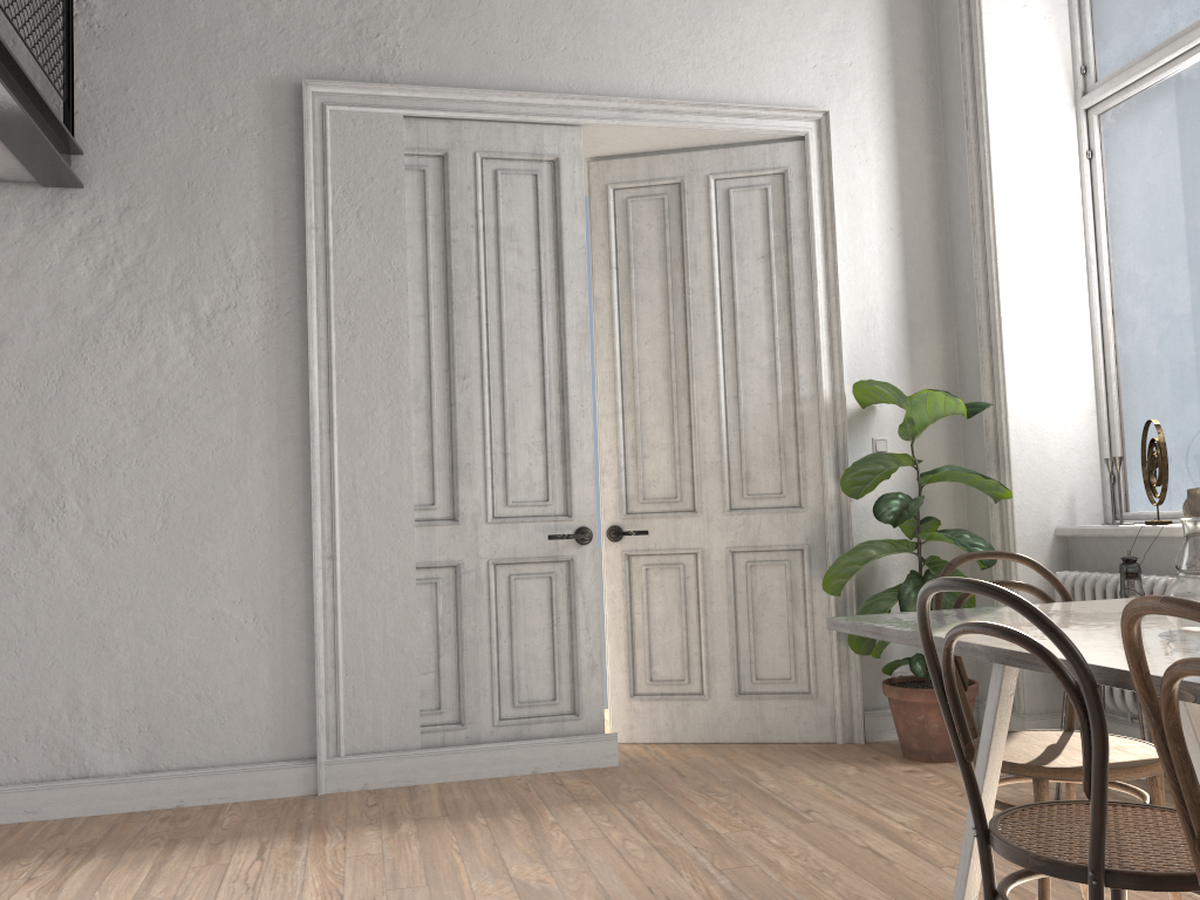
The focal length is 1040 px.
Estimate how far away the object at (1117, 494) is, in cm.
436.3
